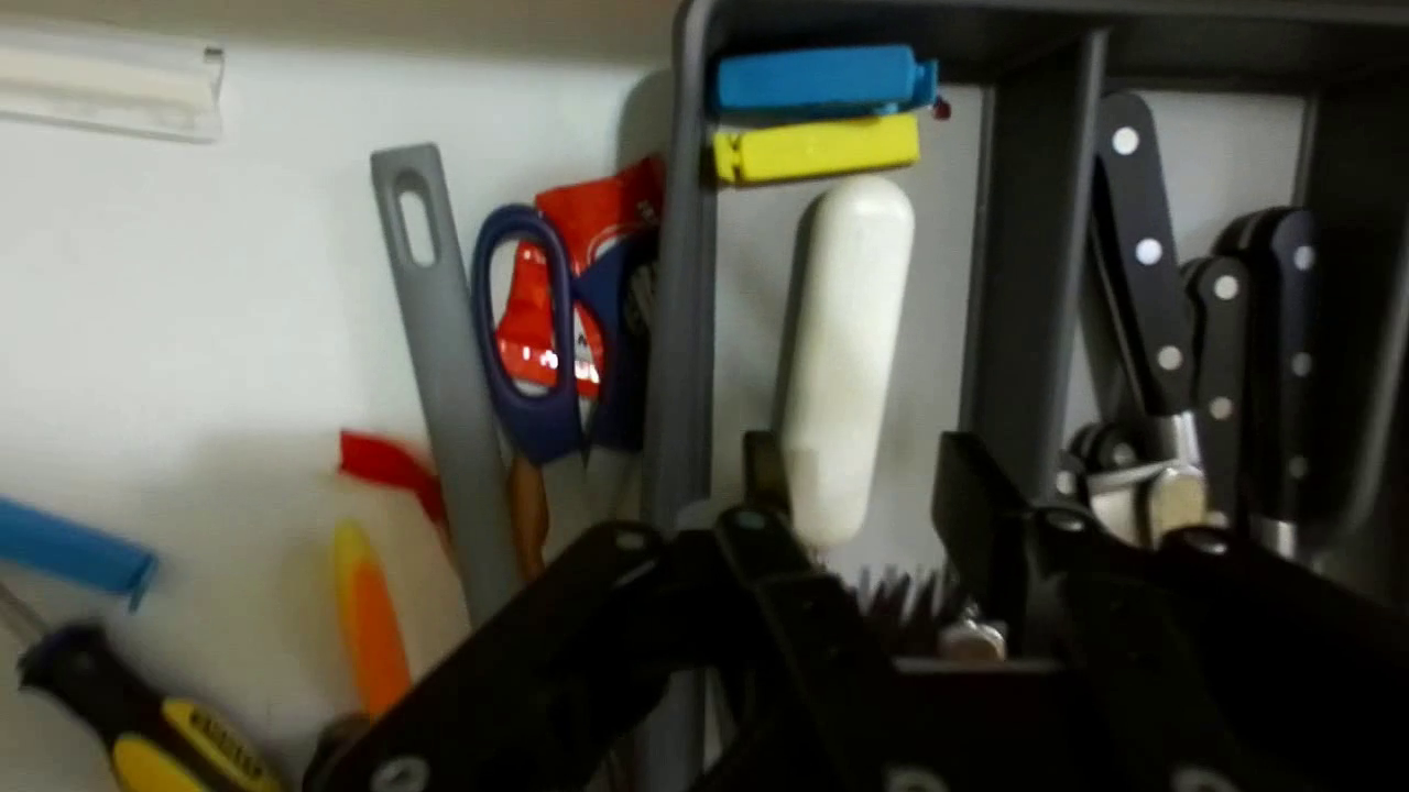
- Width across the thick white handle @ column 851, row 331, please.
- 29 mm
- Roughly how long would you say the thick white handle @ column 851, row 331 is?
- 113 mm
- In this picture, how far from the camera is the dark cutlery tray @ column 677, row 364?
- 216 mm
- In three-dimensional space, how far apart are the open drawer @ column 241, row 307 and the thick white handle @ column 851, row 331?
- 186 mm
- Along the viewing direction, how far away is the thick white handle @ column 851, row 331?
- 240 mm
